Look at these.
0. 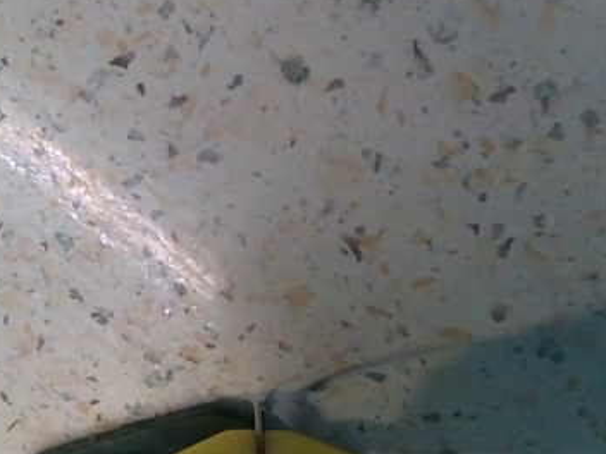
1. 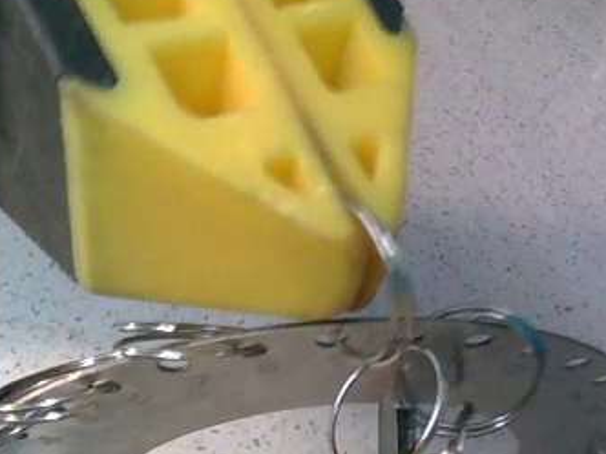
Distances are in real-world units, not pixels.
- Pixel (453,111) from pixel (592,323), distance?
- 19.1 cm.
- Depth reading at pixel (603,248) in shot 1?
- 42.1 cm.
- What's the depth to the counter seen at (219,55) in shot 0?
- 8.5 cm.
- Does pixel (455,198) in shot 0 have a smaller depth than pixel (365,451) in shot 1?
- Yes.
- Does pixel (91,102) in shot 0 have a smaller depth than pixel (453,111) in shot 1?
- Yes.
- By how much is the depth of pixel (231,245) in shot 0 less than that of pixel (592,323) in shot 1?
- 28.9 cm.
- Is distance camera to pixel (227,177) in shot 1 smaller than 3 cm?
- No.
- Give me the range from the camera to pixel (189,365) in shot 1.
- 10.6 cm.
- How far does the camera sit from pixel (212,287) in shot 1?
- 9.4 cm.
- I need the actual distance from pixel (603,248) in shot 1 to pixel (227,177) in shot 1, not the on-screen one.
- 39.1 cm.
